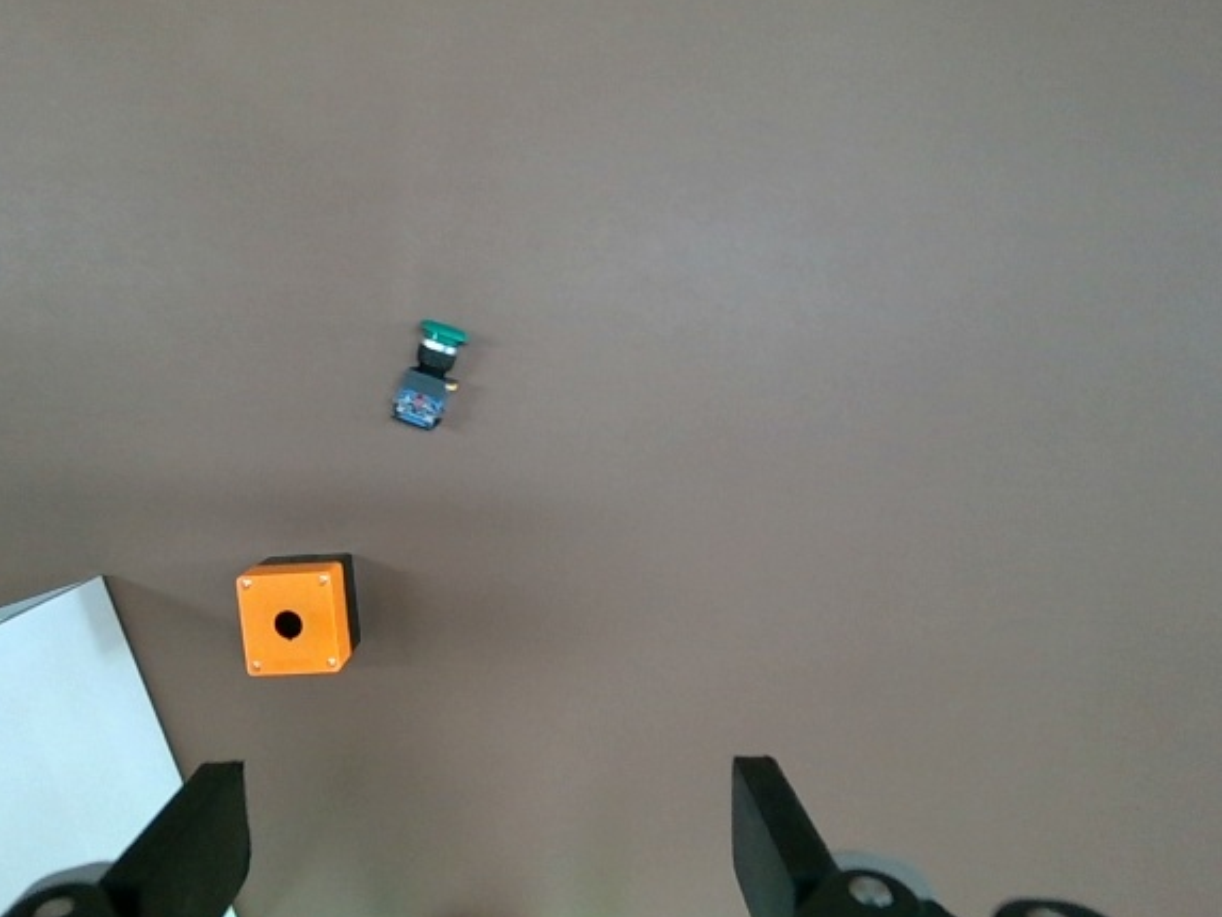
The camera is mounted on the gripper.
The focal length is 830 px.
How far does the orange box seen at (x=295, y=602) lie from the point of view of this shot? About 61.1 centimetres.
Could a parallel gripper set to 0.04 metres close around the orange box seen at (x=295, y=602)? No.
